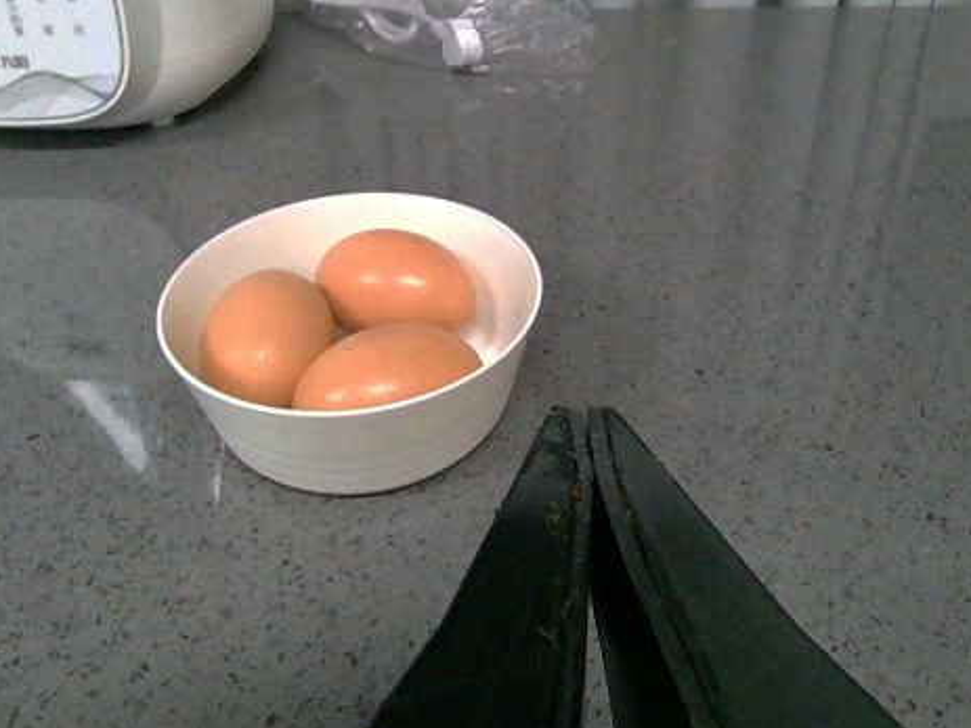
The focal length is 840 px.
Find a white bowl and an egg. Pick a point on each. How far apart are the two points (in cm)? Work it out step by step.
White bowl: pixel (389, 447), depth ≈ 23.0 cm
Egg: pixel (389, 364), depth ≈ 23.6 cm
Offset across the image ≈ 2.2 cm
Depth offset = 23.6 − 23.0 = 0.6 cm
Straight-line distance = √(offset across the image² + depth offset²) = √(2.2² + 0.6²) = 2.3 cm
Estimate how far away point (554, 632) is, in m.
0.064
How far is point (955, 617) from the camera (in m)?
0.216
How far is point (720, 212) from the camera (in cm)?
40.1
